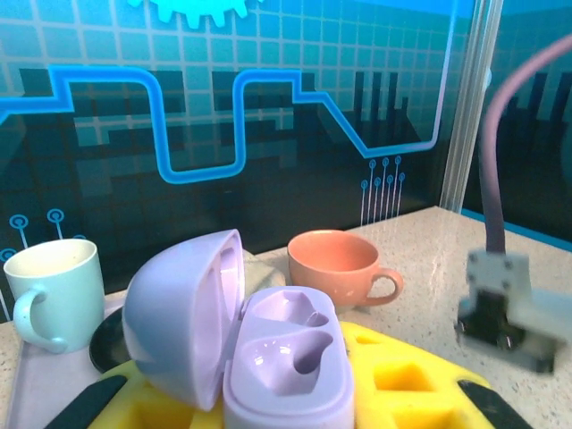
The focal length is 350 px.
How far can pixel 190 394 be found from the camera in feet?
0.171

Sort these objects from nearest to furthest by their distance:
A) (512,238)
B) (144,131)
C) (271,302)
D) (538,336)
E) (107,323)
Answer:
(271,302) < (538,336) < (107,323) < (144,131) < (512,238)

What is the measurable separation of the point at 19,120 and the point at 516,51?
0.840 meters

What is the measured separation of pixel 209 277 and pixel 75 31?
44.3 cm

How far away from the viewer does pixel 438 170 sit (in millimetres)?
813

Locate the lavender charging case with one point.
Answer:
(284, 353)

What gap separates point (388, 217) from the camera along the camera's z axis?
0.767 m

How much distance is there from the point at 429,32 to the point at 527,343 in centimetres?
68.2

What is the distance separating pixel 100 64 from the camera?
403 mm

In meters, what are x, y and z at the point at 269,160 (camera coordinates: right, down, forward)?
(-0.027, -0.087, 0.565)

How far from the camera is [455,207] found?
836 mm

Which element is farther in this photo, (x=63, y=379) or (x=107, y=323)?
(x=107, y=323)

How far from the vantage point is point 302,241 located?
1.569ft

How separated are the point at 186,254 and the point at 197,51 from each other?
462 millimetres

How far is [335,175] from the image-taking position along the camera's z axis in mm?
649

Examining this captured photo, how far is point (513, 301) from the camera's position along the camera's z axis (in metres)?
0.145

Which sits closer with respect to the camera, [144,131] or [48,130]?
[48,130]

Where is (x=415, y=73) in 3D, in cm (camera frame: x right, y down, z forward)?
(25.4, -27.6, 68.0)
